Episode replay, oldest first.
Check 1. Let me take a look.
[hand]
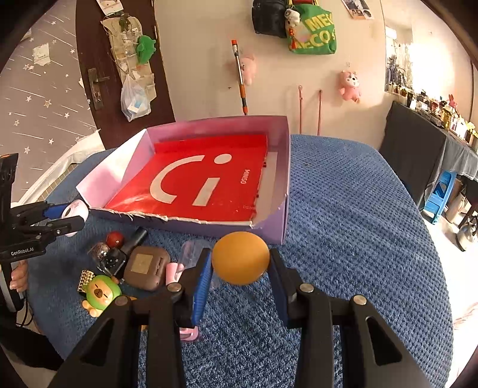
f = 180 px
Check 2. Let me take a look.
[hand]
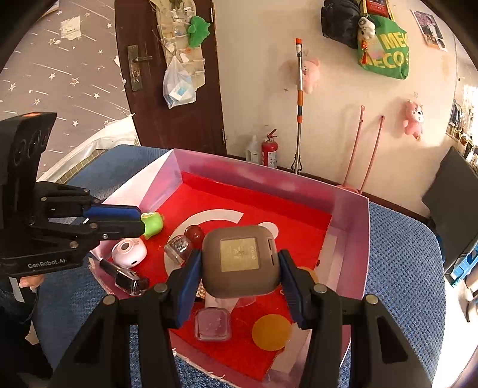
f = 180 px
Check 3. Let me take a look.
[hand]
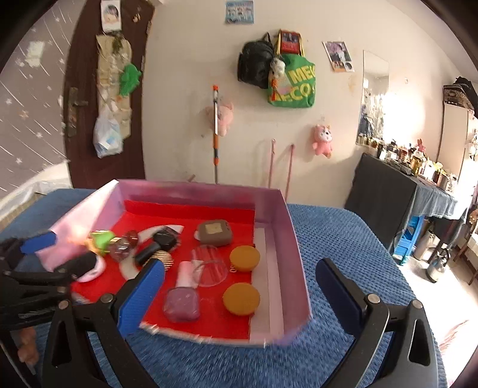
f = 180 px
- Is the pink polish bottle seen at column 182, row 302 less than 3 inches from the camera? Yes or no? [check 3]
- no
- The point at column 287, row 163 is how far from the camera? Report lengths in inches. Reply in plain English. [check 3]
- The point at column 287, row 163 sits about 52.2 inches away.
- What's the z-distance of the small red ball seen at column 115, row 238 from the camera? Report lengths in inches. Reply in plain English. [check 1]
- I'd say 7.4 inches.
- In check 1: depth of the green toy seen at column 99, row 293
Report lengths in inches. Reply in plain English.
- It's roughly 4.9 inches from the lens.
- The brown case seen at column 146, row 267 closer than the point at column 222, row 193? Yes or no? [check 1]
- yes
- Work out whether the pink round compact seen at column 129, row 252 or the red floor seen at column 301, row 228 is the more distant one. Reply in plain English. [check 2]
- My answer is the red floor.
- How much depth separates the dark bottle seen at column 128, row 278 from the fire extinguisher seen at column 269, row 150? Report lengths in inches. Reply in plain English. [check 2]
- 44.3 inches more distance.
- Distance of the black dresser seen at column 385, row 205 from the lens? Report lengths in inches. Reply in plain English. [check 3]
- Looks like 36.7 inches.
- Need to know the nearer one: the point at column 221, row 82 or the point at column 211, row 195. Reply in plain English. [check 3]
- the point at column 211, row 195
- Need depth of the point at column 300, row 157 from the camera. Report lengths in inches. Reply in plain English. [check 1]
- About 12.3 inches from the camera.
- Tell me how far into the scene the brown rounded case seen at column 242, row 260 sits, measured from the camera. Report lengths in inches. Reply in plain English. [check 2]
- Roughly 4.1 inches from the viewpoint.
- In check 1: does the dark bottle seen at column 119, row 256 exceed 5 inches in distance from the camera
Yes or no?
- yes
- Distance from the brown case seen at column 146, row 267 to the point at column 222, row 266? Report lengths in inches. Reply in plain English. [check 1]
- Best guess: 3.9 inches.
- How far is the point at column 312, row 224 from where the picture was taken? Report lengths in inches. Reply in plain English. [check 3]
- 13.0 inches from the camera.
